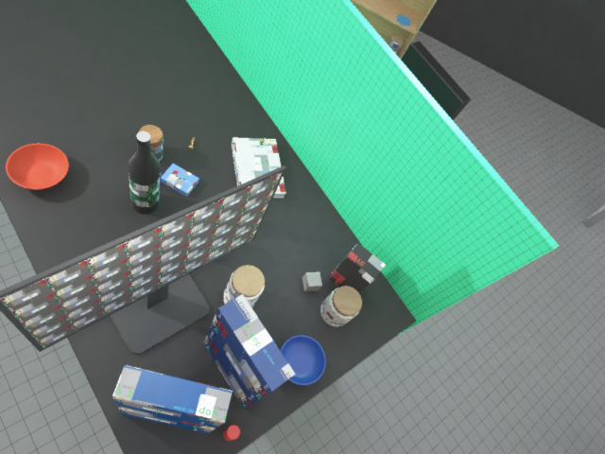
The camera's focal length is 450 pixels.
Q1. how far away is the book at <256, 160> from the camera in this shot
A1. roughly 1.42 m

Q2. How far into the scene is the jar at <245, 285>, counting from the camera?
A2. roughly 1.10 m

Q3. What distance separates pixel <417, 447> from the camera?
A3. roughly 1.97 m

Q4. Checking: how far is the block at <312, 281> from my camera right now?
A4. roughly 1.27 m

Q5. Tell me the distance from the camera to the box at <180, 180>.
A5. roughly 1.32 m

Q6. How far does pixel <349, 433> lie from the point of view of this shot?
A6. roughly 1.91 m

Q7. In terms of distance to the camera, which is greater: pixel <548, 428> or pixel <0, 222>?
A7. pixel <548, 428>

